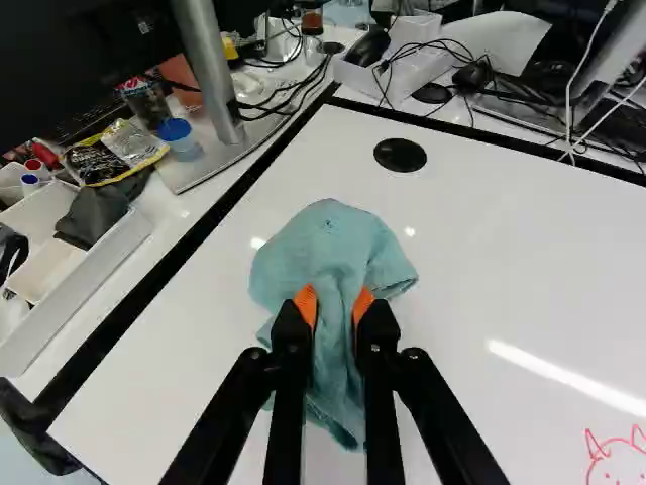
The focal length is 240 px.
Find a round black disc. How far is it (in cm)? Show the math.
Position in the image: (396, 154)
Edge pixels: (374, 155), (426, 155)
Size in the image = 426 - 374 = 52 px
Physical size ≈ 8.6 cm
Depth = focal length × physical size / size in the image = 240 × 8.6 / 52 = 39.7 cm
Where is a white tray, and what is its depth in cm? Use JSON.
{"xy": [64, 307], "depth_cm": 28.2}
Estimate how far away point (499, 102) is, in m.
0.464
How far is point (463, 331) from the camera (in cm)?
24.9
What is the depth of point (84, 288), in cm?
29.8
